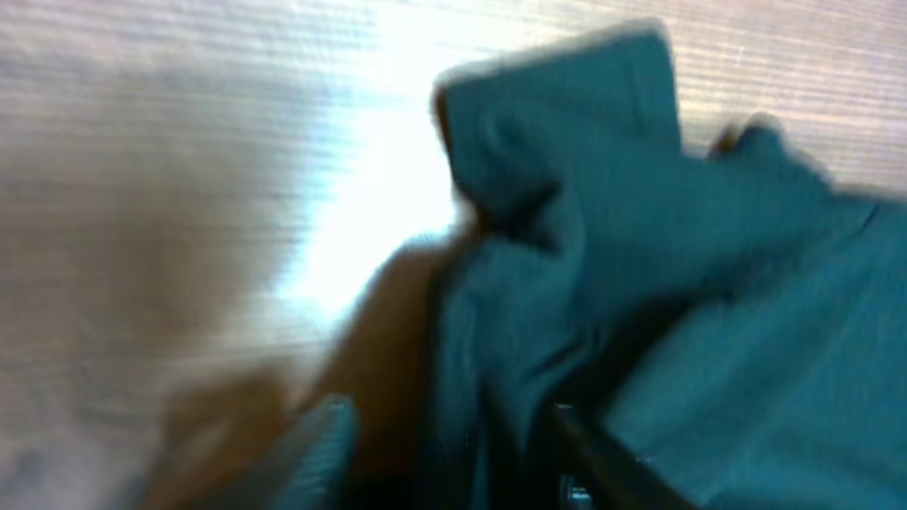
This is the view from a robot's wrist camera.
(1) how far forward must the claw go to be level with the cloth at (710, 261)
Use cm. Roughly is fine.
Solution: 7
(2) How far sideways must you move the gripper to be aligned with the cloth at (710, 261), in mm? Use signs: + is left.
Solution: -90
